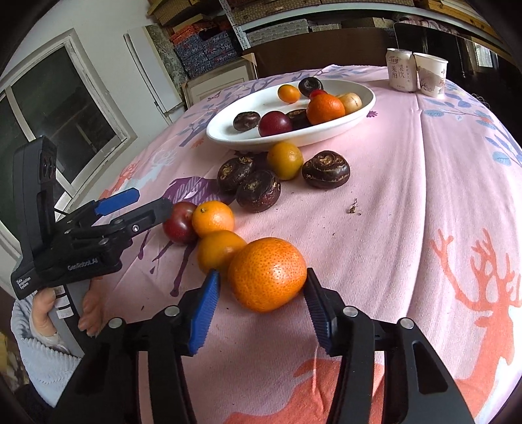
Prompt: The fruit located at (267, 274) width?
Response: I'd say 4.3 centimeters.

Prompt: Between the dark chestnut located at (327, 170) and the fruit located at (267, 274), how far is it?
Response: Estimated: 10.5 centimeters.

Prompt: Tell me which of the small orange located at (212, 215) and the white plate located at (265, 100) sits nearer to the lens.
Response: That would be the small orange.

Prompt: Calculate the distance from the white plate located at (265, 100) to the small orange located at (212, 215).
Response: Roughly 30.7 centimeters in a straight line.

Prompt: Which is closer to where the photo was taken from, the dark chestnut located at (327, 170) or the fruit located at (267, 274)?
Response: It's the fruit.

